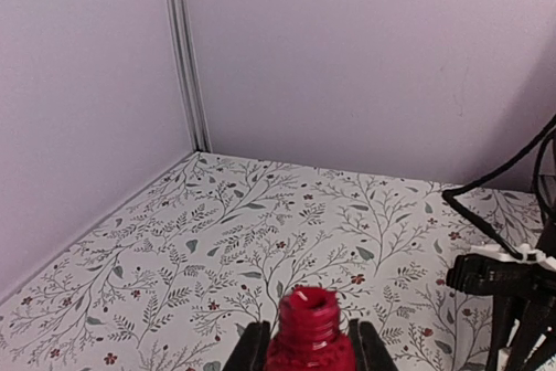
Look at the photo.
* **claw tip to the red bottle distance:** 30 mm
